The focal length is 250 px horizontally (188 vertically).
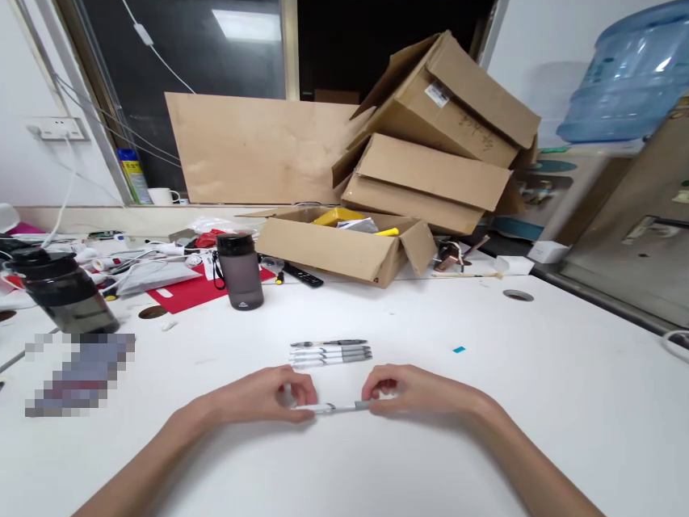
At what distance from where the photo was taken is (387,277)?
67.6 cm

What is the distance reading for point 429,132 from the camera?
77.6cm

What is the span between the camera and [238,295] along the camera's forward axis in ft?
1.77

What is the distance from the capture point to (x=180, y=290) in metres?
0.63

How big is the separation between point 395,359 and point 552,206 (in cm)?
95.8

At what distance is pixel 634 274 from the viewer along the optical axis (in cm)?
64.7

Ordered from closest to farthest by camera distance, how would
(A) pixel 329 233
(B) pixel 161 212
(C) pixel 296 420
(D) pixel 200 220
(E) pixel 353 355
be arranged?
(C) pixel 296 420
(E) pixel 353 355
(A) pixel 329 233
(D) pixel 200 220
(B) pixel 161 212

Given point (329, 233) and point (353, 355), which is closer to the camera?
point (353, 355)

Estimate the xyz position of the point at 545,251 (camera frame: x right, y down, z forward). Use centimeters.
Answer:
(63.1, -2.6, 84.8)

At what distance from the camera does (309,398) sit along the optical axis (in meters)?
0.34

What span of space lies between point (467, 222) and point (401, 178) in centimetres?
28.5

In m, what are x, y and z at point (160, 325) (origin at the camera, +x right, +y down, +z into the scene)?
(-0.378, 0.181, 0.486)

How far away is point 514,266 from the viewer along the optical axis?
0.82 meters

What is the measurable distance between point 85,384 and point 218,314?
239mm

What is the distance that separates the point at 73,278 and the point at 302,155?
973 mm

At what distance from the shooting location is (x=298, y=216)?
872 mm

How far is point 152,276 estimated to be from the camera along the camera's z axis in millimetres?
607

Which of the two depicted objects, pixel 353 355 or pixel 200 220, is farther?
pixel 200 220

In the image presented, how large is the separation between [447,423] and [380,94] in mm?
1096

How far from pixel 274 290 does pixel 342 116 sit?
3.131 feet

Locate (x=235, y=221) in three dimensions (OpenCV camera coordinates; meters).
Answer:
(-0.453, -0.203, 1.027)

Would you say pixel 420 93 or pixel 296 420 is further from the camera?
pixel 420 93

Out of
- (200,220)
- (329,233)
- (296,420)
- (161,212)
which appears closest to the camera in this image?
(296,420)
